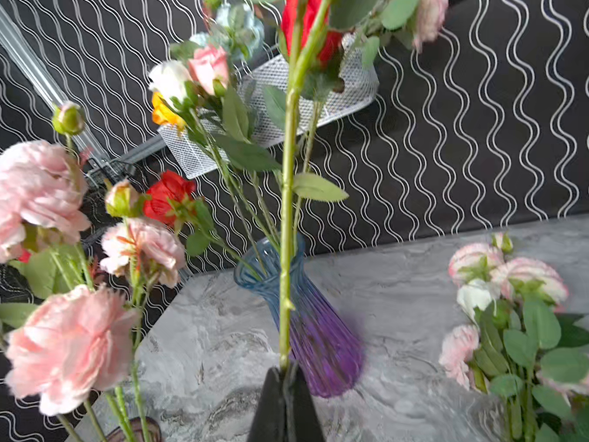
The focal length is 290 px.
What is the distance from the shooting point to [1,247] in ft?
0.706

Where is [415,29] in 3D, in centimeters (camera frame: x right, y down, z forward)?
(14.1, -20.8, 34.4)

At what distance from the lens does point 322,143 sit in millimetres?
607

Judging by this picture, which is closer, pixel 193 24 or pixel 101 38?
pixel 193 24

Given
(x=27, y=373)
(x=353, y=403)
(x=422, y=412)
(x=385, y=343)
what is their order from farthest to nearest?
1. (x=385, y=343)
2. (x=353, y=403)
3. (x=422, y=412)
4. (x=27, y=373)

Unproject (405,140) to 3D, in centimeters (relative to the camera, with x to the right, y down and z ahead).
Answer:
(20.5, -13.9, 54.6)

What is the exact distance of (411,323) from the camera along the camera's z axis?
1.560 feet

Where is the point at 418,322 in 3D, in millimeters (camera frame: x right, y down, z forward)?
(196, 150, 470)

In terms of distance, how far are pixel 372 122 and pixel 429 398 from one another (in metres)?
0.419

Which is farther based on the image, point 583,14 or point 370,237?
point 370,237

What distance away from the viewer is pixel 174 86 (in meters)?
0.353

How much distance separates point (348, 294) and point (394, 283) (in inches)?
3.59

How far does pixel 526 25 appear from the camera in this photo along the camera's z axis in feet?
1.352

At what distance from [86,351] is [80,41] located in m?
0.771

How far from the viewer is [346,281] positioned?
2.052 ft

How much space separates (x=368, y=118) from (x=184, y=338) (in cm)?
63.1

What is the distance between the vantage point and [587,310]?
0.382 meters

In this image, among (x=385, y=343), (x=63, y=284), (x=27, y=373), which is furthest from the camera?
(x=385, y=343)

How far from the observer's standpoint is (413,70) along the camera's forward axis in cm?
48.2

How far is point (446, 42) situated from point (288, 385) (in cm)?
52.8

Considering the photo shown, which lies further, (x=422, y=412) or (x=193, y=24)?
(x=193, y=24)

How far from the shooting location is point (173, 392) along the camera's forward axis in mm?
582

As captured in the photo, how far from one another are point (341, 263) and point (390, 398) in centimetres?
31.5
